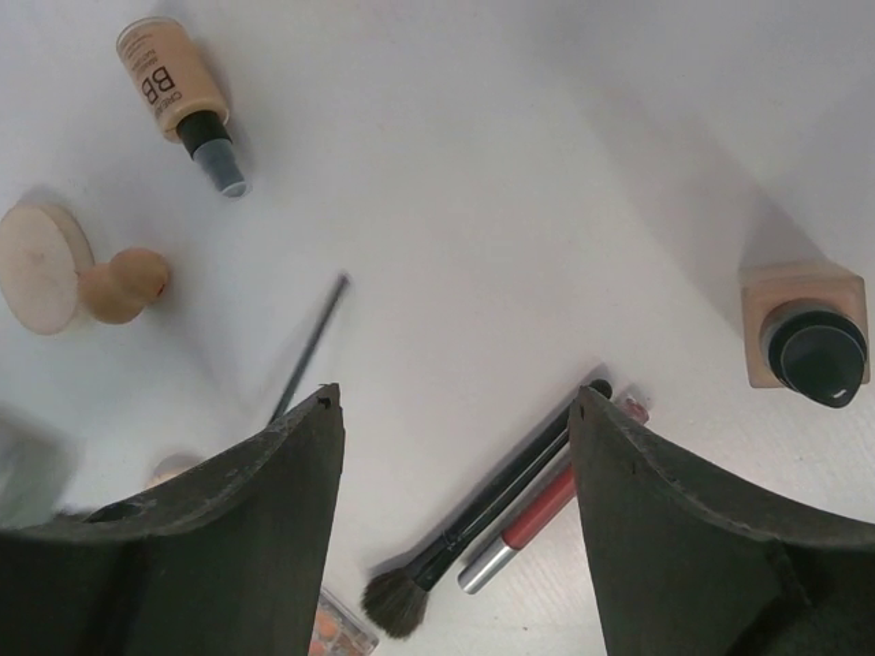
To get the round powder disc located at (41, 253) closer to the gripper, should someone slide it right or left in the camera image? right
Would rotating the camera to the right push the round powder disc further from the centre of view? yes
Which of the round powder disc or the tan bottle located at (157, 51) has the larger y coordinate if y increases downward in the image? the round powder disc
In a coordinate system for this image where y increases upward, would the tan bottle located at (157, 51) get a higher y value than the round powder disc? yes
